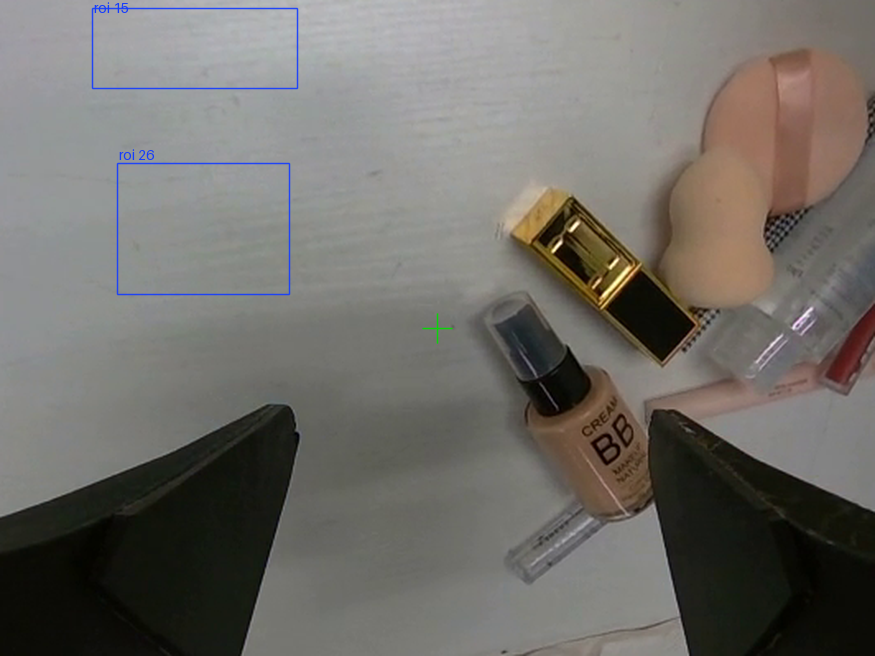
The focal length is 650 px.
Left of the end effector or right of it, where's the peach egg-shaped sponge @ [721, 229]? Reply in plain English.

I'd say right.

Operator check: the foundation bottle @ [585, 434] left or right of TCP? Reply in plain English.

Right, as far as I can tell.

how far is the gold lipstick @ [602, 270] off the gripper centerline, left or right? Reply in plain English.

Roughly 44 mm right.

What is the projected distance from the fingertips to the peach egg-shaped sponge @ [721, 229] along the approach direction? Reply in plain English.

93 mm more.

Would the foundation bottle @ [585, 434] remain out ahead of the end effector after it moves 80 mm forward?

No

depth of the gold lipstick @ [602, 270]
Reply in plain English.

229 mm or so.

